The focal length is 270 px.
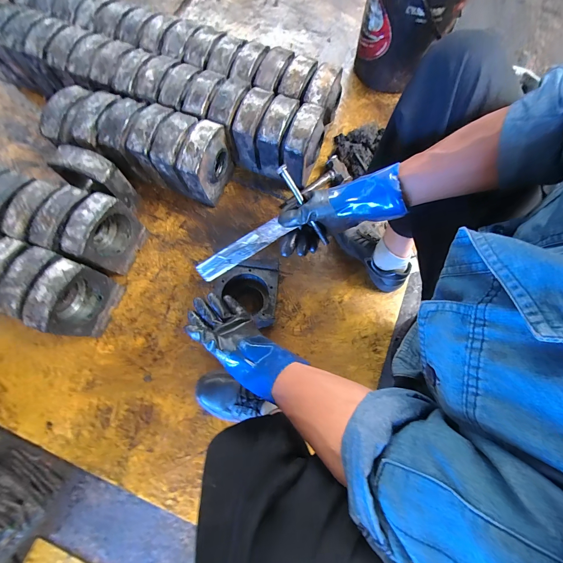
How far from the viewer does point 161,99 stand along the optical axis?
0.748 m

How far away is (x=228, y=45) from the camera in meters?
0.793

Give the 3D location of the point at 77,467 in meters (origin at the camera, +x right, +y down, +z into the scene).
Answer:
(-0.492, 0.448, 0.638)

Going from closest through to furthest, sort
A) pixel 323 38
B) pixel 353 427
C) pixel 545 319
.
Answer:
1. pixel 545 319
2. pixel 353 427
3. pixel 323 38

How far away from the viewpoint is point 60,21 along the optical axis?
829mm

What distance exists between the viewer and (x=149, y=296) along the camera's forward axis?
76.2 cm

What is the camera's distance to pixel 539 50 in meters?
1.092

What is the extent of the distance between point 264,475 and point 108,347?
61.0 centimetres

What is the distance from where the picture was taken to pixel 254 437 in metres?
0.435

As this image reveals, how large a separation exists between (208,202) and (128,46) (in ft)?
1.734

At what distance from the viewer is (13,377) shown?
687mm

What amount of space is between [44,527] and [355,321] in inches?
34.30

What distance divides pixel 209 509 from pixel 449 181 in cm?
54.9

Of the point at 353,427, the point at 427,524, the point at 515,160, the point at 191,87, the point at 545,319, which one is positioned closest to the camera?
the point at 545,319

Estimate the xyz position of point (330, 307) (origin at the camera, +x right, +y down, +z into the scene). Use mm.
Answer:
(141, 75, 761)

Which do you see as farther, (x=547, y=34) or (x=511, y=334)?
(x=547, y=34)

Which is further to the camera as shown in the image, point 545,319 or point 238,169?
point 238,169

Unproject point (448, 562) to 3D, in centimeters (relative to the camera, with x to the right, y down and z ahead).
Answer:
(10.4, 17.5, 16.5)

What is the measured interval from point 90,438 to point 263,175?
86.1 centimetres

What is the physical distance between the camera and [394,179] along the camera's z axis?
1.266 ft

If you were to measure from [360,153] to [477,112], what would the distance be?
500mm

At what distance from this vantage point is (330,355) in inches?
28.38

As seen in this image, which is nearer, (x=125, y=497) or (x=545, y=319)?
(x=545, y=319)
